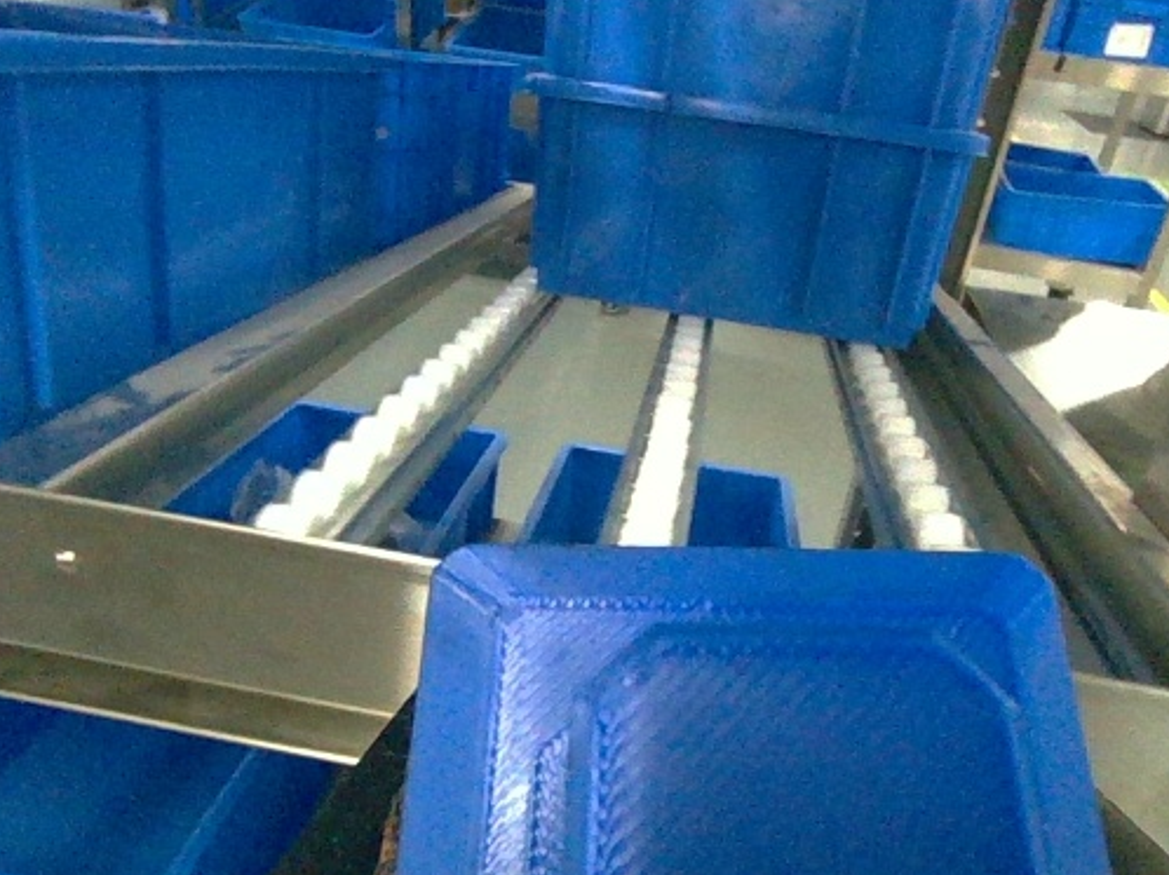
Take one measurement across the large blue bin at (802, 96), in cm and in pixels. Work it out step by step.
True size ~ 31.9 cm
Edges: (551, 60), (974, 121)
Size in the image = sqrt((974 - 551)**2 + (121 - 60)**2) = 427 px
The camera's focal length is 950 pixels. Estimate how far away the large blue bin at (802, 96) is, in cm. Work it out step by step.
Depth = focal length * true size / size in the image = 950 * 31.9 / 427 = 71.0 cm
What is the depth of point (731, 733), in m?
0.062
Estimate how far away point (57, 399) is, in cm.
43.1
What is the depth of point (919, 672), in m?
0.064
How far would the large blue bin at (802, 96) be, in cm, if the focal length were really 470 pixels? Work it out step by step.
Depth = focal length * true size / size in the image = 470 * 31.9 / 427 = 35.1 cm
